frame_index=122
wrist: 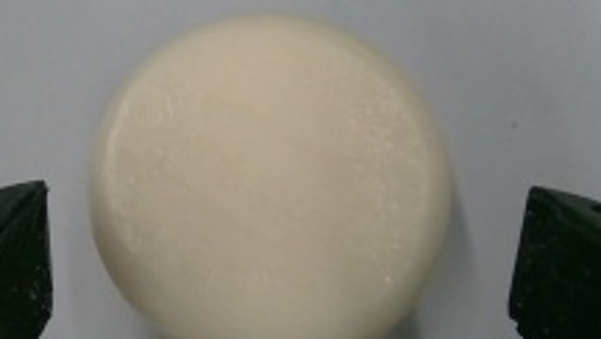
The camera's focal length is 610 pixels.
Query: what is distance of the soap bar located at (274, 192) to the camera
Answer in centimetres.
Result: 10.0 centimeters
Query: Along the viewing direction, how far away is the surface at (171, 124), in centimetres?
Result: 10.2 centimeters
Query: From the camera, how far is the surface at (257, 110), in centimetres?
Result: 10.4 centimeters
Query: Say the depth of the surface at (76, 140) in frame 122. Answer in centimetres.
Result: 13.7 centimeters
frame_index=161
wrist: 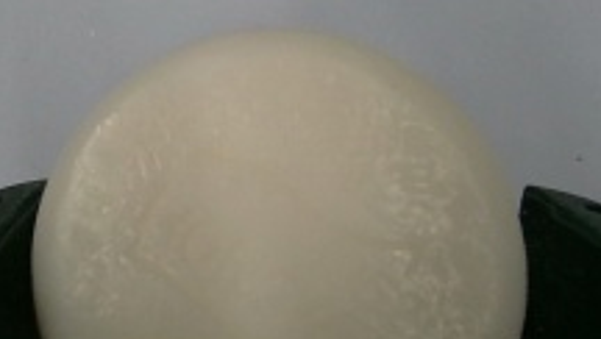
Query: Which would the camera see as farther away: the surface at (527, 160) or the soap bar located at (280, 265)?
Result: The surface at (527, 160)
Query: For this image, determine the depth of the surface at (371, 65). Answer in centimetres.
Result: 8.1 centimeters
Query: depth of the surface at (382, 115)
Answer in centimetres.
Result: 7.8 centimeters
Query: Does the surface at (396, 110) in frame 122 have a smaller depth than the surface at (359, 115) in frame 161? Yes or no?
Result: No
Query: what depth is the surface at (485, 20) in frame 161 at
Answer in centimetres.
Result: 12.2 centimeters
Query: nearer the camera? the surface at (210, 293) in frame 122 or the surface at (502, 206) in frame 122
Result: The surface at (210, 293) in frame 122
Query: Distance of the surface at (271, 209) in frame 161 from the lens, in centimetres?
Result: 7.4 centimeters
